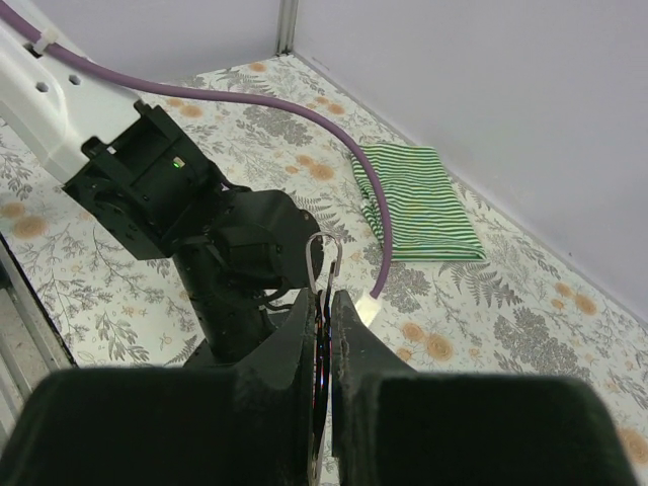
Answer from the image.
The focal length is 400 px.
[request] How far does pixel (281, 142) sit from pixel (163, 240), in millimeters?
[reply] 534 mm or so.
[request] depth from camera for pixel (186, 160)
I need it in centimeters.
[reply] Looks like 26.7 cm.
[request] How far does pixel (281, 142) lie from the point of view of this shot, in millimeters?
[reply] It's roughly 755 mm from the lens.
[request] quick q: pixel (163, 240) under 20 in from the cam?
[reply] yes
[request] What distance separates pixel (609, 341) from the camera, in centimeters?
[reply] The depth is 62.2 cm.
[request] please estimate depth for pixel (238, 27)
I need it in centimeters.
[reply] It's 90.6 cm away.
